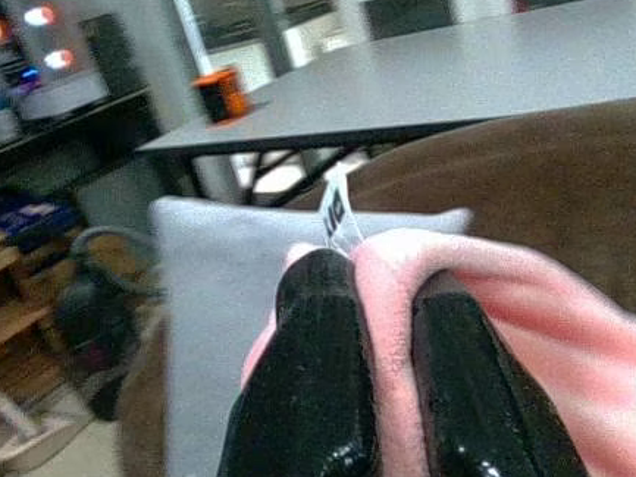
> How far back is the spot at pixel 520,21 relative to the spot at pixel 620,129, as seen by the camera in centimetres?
56
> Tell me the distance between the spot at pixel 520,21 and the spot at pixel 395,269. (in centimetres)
113
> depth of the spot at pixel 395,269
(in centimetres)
8
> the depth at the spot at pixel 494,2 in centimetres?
119
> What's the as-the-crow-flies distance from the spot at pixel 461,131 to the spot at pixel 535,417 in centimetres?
59
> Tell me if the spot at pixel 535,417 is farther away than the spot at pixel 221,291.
No.
